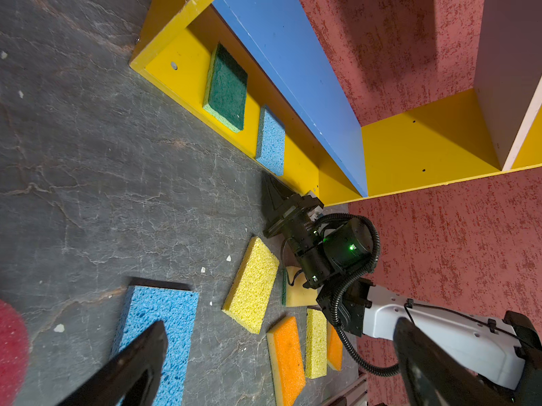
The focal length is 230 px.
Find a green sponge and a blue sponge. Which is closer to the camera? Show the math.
Green sponge: pixel (225, 97), depth ~ 35.4 cm
Blue sponge: pixel (270, 148), depth ~ 45.0 cm
Comparison: 35.4 < 45.0
Answer: green sponge
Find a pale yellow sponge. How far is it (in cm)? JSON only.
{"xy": [247, 299], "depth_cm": 34.4}
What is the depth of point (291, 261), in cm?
49.2
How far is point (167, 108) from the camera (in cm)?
30.2
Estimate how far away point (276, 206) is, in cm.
39.8
